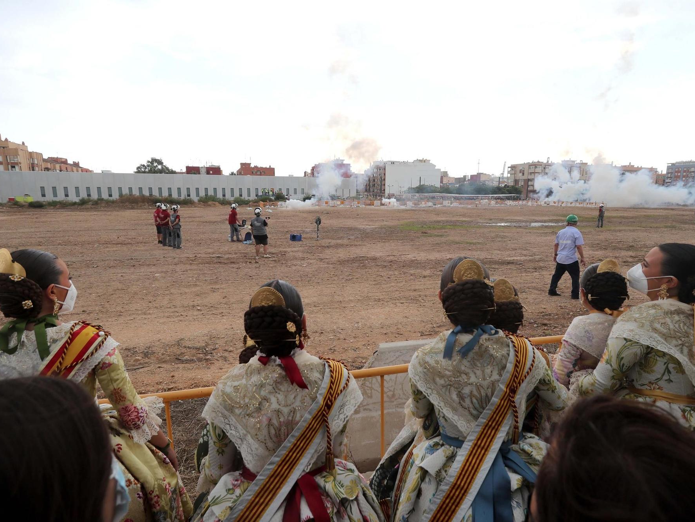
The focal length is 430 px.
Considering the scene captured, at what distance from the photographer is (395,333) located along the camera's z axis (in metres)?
7.41

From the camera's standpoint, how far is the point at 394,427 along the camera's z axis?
3.91 meters

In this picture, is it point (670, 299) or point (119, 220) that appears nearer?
point (670, 299)

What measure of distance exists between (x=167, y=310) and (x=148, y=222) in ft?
72.3

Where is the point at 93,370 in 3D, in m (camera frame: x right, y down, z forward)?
(-1.21, 0.52, 2.08)

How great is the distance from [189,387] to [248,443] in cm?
408

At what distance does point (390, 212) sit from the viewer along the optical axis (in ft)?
138

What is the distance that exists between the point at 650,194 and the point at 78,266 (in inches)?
3104

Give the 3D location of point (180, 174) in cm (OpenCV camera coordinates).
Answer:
(-2680, -1386, 6957)

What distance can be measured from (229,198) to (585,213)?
51033 mm

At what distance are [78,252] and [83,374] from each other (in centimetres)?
1610

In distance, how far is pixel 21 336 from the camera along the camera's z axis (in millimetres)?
1977

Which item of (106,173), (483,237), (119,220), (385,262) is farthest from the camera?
(106,173)

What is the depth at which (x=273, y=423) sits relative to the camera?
178 centimetres

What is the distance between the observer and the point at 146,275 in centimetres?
1192

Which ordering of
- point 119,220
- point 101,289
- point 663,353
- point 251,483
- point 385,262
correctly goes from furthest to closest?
point 119,220 > point 385,262 > point 101,289 > point 663,353 > point 251,483

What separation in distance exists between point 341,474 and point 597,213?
48.0m

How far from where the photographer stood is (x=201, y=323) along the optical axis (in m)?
8.03

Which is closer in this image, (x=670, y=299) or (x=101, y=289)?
(x=670, y=299)

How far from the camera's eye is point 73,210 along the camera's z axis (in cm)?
4117

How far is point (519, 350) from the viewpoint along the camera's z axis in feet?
6.30

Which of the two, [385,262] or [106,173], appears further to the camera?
[106,173]

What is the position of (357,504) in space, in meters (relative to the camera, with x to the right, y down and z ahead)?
(0.04, 1.04, 1.82)
